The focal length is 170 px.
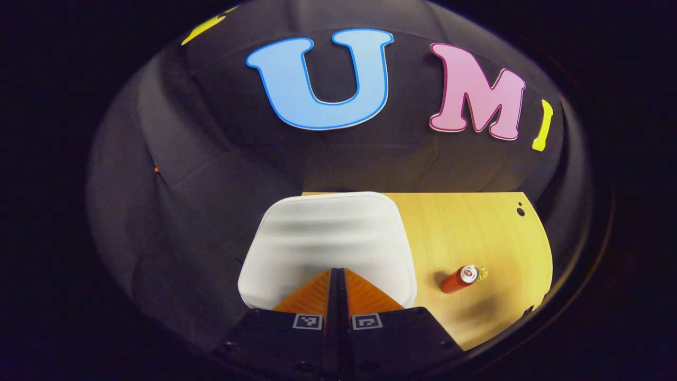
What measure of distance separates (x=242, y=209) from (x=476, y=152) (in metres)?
0.920

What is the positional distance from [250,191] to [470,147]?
2.661ft

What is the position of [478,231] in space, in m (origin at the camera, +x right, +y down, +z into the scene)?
(0.502, 0.148, 0.445)

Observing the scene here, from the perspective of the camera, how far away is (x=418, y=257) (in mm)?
433

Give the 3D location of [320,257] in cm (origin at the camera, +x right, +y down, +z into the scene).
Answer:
(-2.3, 8.8, 19.7)

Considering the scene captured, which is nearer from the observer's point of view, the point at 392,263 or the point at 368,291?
the point at 368,291

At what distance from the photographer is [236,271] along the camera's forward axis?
683 millimetres

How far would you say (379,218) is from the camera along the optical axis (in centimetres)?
23.0

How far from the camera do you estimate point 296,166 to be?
0.526 meters

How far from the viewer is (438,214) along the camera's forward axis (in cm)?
54.1

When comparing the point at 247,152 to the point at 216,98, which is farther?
the point at 247,152

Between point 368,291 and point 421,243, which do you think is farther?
point 421,243

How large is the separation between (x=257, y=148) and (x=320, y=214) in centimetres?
35.8

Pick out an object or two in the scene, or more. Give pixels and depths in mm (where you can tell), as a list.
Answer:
- orange pop can (461,279): 265 mm
- crumpled yellowish paper scrap (482,272)
- rounded lid (328,238): 218 mm

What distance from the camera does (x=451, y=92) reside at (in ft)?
0.842

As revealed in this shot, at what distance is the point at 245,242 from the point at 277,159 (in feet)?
1.703

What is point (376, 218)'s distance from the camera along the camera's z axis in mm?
231

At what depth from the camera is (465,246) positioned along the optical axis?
0.420m
